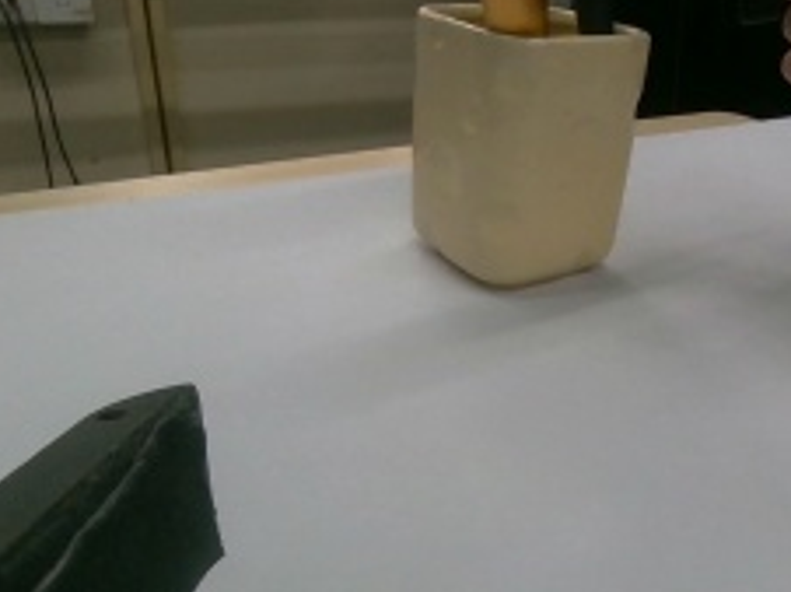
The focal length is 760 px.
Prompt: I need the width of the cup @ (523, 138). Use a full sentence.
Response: A gripper closing on the cup @ (523, 138) needs an opening of about 3.8 inches.

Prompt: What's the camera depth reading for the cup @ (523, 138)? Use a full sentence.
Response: The cup @ (523, 138) is at a depth of 12.0 inches.

